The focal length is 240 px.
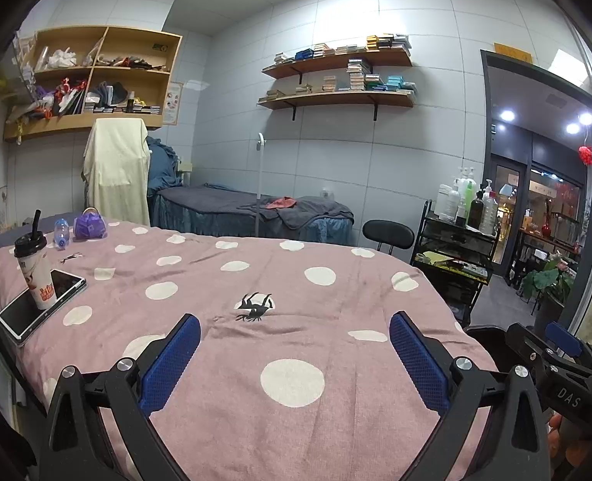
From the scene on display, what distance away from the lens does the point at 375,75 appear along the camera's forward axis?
3.690 feet

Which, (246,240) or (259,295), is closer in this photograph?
(259,295)

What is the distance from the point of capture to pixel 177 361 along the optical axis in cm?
8.3

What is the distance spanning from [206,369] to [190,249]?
48.8cm

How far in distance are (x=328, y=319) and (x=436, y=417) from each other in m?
0.264

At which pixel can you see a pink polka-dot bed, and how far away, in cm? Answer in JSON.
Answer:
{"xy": [295, 259], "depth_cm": 57.6}

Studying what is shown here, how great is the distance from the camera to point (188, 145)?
2.661 meters

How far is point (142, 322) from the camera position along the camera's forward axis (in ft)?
0.967

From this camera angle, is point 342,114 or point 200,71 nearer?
point 342,114

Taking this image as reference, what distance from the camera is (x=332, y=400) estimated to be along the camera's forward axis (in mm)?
192

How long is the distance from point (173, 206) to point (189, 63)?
7.277ft

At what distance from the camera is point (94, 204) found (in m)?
1.034

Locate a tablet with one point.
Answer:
(21, 314)

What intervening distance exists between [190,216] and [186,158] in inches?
65.73

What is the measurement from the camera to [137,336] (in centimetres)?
25.9

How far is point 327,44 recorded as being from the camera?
1305 mm

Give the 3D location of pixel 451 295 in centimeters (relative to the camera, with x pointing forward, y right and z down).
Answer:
(83.4, 66.2, 22.9)

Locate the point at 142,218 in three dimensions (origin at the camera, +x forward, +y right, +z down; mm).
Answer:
(1322, -1005, -153)

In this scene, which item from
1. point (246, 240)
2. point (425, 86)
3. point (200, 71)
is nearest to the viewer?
point (246, 240)
